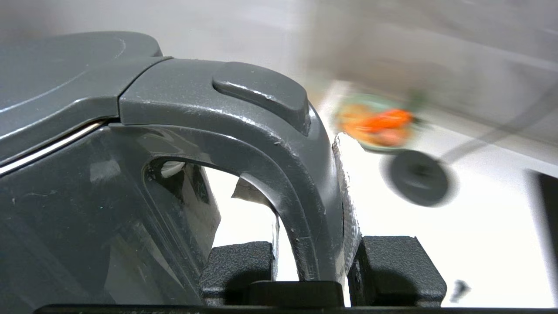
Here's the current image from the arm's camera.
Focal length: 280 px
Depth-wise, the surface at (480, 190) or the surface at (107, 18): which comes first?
surface at (107, 18)
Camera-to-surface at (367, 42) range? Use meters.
0.670
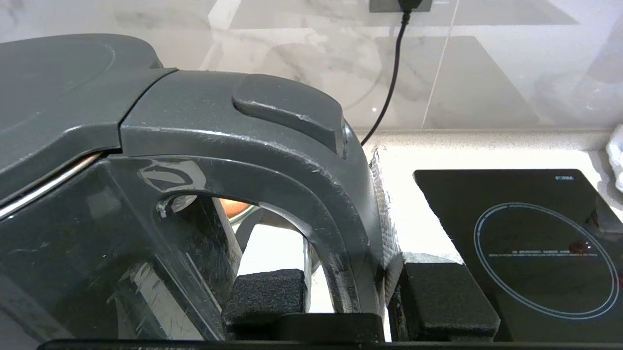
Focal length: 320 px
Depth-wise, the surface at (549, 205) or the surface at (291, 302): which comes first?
surface at (291, 302)
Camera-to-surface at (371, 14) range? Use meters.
0.455
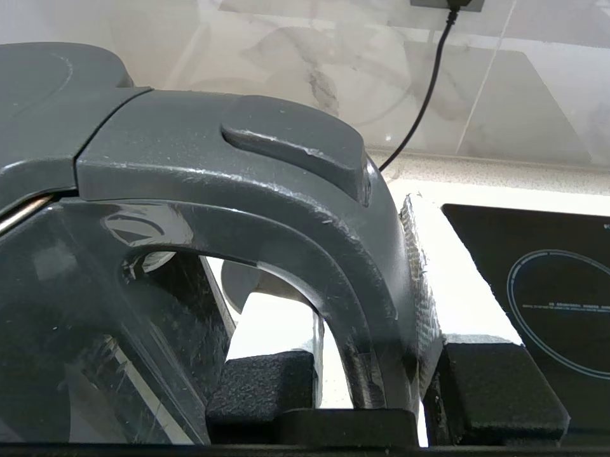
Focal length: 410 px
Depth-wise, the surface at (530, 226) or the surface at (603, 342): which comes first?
surface at (603, 342)
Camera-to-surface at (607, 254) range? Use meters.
0.575
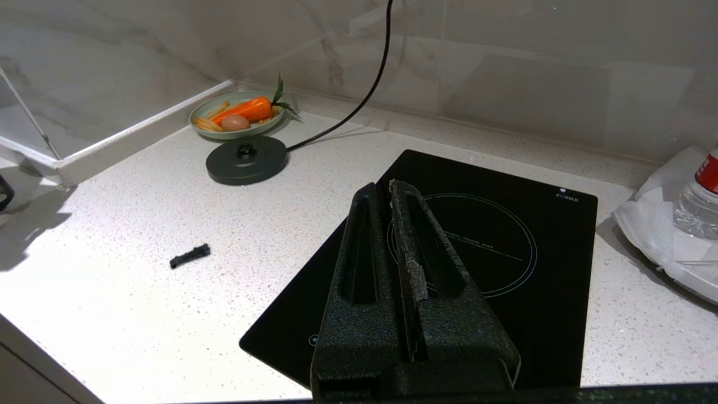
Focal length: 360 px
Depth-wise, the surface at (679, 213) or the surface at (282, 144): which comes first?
surface at (679, 213)
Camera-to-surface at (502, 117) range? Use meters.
0.606
